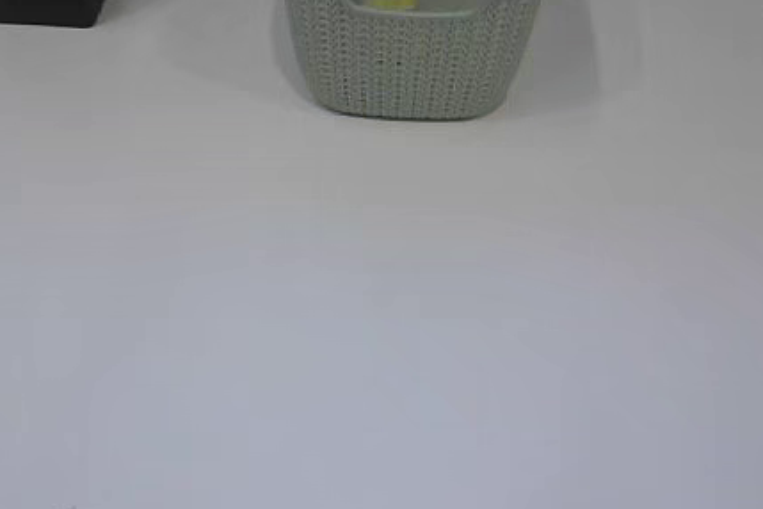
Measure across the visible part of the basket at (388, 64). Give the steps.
True span ≈ 13.2 cm
Opposite edges: (296, 48), (523, 48)
Span in pixels = 523 - 296 = 227 px
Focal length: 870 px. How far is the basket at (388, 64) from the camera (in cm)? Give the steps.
Distance = focal length × true span / span in pixels = 870 × 13.2 / 227 = 50.6 cm
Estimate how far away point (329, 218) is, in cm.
48.3
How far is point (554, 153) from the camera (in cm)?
52.2
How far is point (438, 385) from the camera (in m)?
0.41
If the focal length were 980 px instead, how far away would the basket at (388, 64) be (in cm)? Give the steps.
Distance = focal length × true span / span in pixels = 980 × 13.2 / 227 = 57.0 cm
